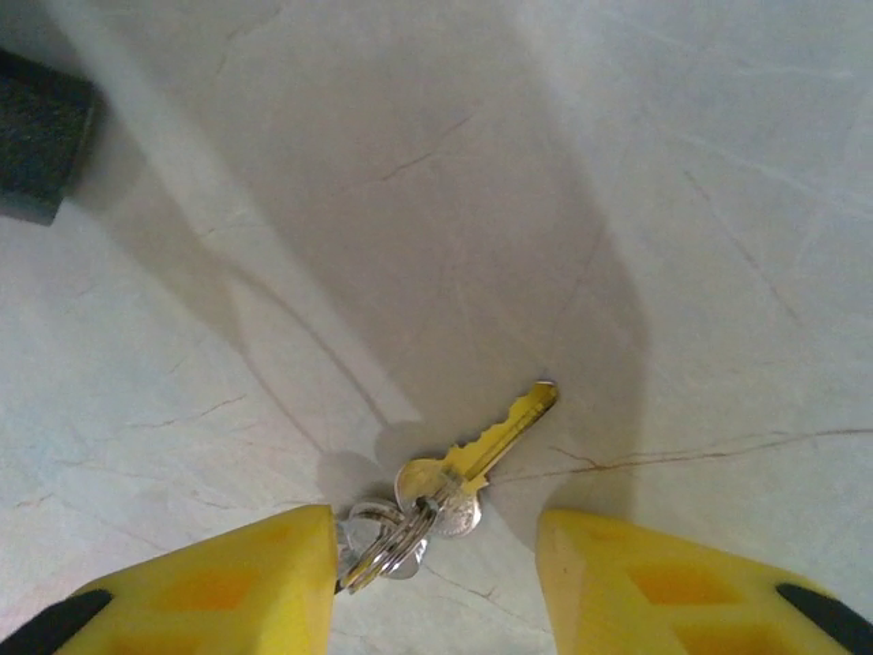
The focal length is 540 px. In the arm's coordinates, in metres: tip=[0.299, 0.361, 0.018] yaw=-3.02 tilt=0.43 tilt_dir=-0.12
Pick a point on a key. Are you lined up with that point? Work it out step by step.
Key: at (480, 456)
Spot straight below the gripper: (450, 512)
Offset right in the image ≈ 0.005 m
Offset up in the image ≈ 0.014 m
Image right, in the arm's axes = (cos(yaw), sin(yaw)) = (cos(-3.02), sin(-3.02)) = (-0.993, -0.121)
Image up, in the arm's axes = (-sin(yaw), cos(yaw)) = (0.121, -0.993)
Move = offset right · image right + offset up · image up = 0.005 · (-0.993, -0.121) + 0.014 · (0.121, -0.993) = (-0.003, -0.015) m
Goal = tip + move = (0.299, 0.361) + (-0.003, -0.015) = (0.296, 0.346) m
Distance to move = √((-0.003)² + (-0.015)²) = 0.015 m
Lined up (within 0.02 m)? 0.015 < 0.02, so yes
